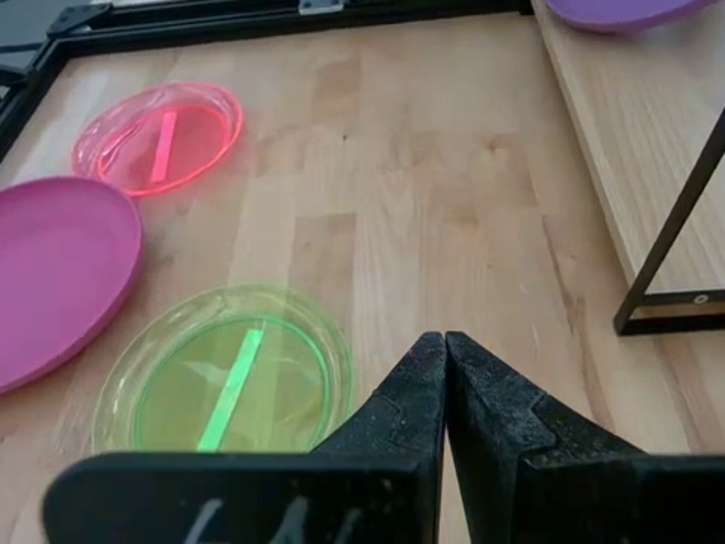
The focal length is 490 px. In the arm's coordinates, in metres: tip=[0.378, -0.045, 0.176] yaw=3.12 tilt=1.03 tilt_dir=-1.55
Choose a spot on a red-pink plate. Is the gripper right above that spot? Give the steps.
Red-pink plate: at (26, 262)
Going straight down, the gripper lands at: (449, 534)
Offset right in the image ≈ -0.317 m
Offset up in the image ≈ 0.194 m
Image right, in the arm's axes = (cos(yaw), sin(yaw)) = (cos(3.12), sin(3.12)) = (-1.000, 0.022)
Image up, in the arm's axes = (-sin(yaw), cos(yaw)) = (-0.022, -1.000)
Move = offset right · image right + offset up · image up = -0.317 · (-1.000, 0.022) + 0.194 · (-0.022, -1.000) = (0.313, -0.201) m
Target = tip + move = (0.378, -0.045) + (0.313, -0.201) = (0.691, -0.246) m
Distance to move = √(0.313² + (-0.201)²) = 0.372 m
Lined up (within 0.02 m)? 0.372 ≥ 0.02, so no
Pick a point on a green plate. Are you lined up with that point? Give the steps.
Green plate: at (231, 380)
Going straight down, the gripper lands at: (449, 534)
Offset right in the image ≈ -0.132 m
Offset up in the image ≈ 0.090 m
Image right, in the arm's axes = (cos(yaw), sin(yaw)) = (cos(3.12), sin(3.12)) = (-1.000, 0.022)
Image up, in the arm's axes = (-sin(yaw), cos(yaw)) = (-0.022, -1.000)
Move = offset right · image right + offset up · image up = -0.132 · (-1.000, 0.022) + 0.090 · (-0.022, -1.000) = (0.130, -0.093) m
Target = tip + move = (0.378, -0.045) + (0.130, -0.093) = (0.508, -0.138) m
Distance to move = √(0.130² + (-0.093)²) = 0.160 m
Lined up (within 0.02 m)? 0.160 ≥ 0.02, so no
